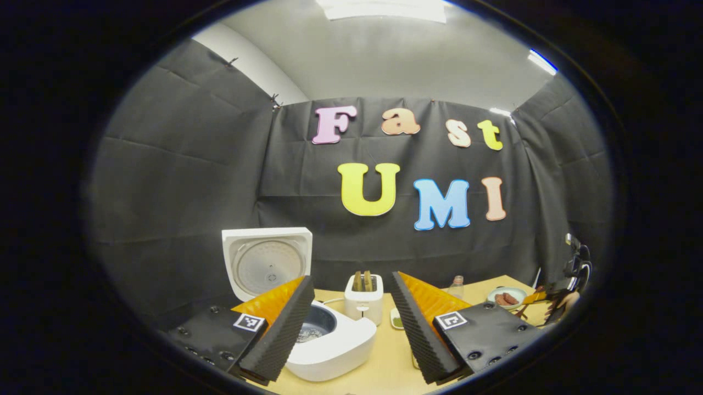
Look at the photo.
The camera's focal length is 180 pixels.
The camera's distance to the toaster at pixel (362, 299) comes out to fifty centimetres.
Of the inner pot at pixel (312, 324) and the spot at pixel (220, 217), the one with the larger depth is the spot at pixel (220, 217).
The spot at pixel (323, 134) sits one hundred seven centimetres from the camera.
Of the spot at pixel (245, 129) and the spot at pixel (300, 271), the more remote from the camera is the spot at pixel (245, 129).
The distance from the camera to the spot at pixel (377, 201) is ninety-five centimetres.
The toaster at pixel (362, 299) and the inner pot at pixel (312, 324) sit about twenty centimetres from each other.
Between the spot at pixel (245, 129) and the spot at pixel (220, 217), the distance is sixty-four centimetres.
